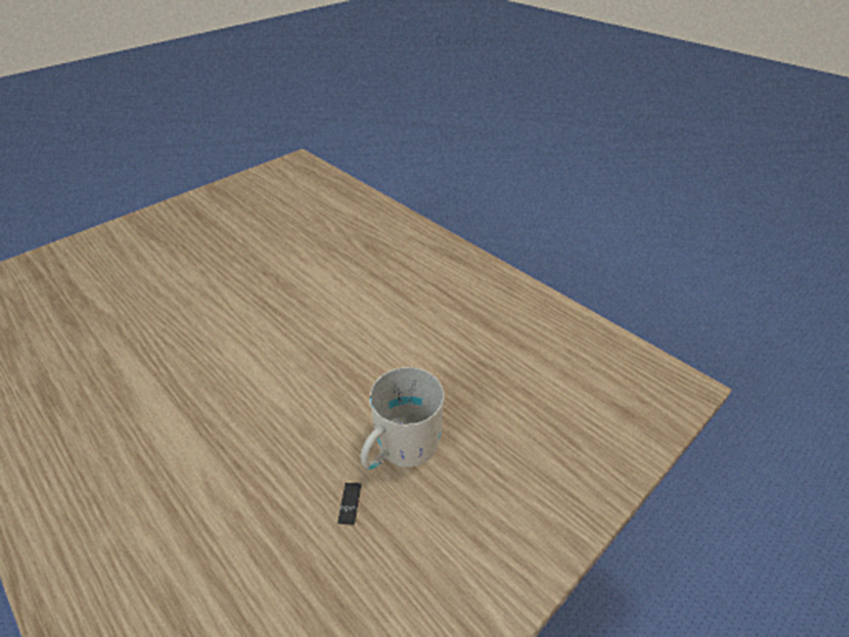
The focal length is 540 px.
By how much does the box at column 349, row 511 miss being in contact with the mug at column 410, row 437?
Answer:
about 25 mm
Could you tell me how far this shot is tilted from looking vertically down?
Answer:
about 47°
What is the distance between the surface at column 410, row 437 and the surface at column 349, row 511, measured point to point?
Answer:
about 117 mm
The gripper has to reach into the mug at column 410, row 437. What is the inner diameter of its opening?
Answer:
about 89 mm
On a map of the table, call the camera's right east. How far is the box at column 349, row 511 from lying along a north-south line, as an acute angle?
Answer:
about 4°
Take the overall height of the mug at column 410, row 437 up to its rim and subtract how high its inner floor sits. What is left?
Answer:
about 94 mm
